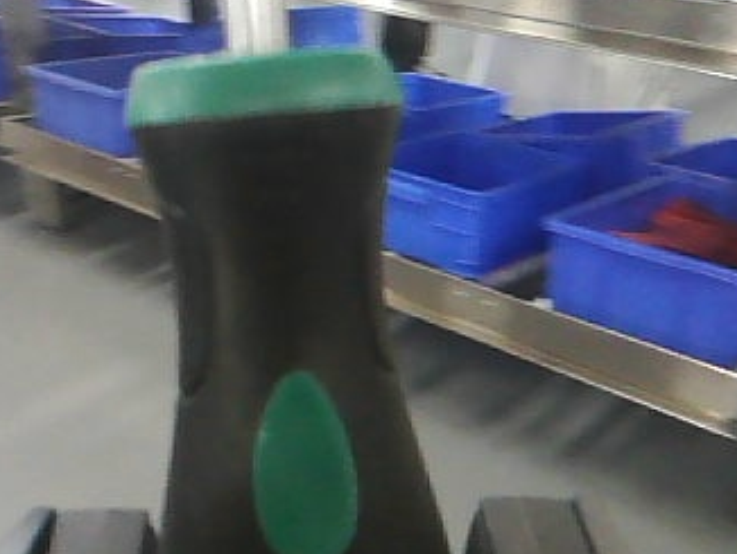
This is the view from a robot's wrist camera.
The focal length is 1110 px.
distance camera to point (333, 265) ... 0.3 feet
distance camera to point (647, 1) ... 4.9 feet
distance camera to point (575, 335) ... 5.9 feet
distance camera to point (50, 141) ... 8.3 feet
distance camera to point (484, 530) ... 0.4 feet
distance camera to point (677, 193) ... 6.9 feet
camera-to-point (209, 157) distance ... 0.3 feet
